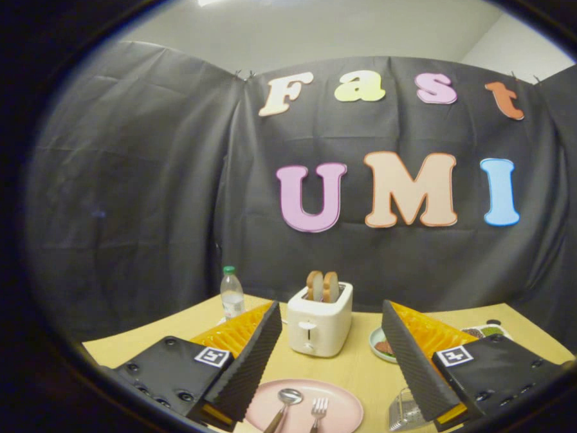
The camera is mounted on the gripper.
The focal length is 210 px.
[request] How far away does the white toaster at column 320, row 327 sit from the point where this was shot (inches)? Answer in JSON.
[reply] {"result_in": 15.2}
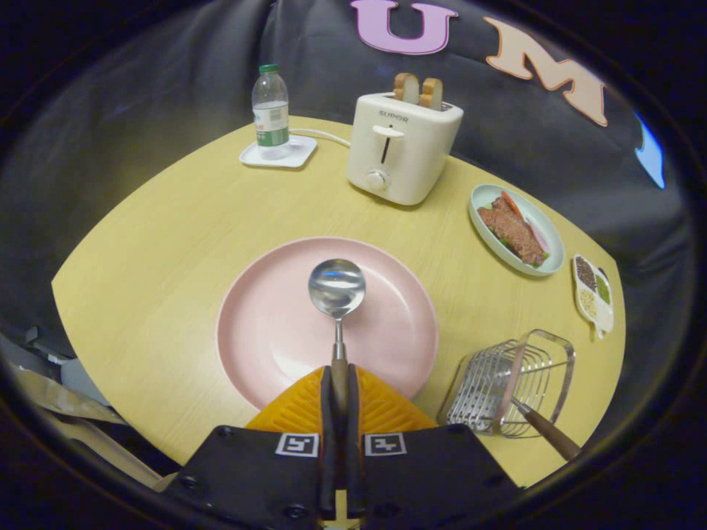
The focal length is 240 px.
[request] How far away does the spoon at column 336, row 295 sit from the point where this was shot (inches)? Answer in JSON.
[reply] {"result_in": 7.4}
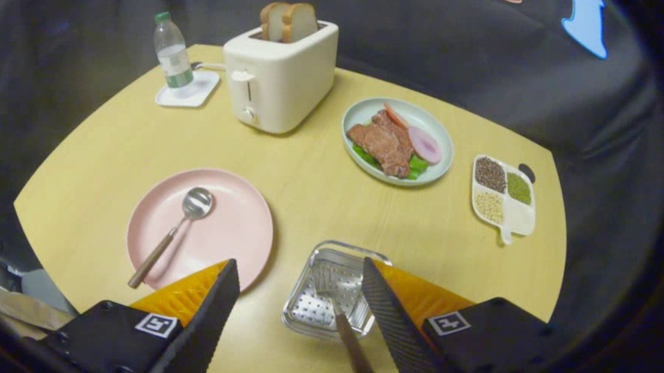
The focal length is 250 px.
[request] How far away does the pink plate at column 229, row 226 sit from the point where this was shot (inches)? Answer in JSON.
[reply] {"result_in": 12.3}
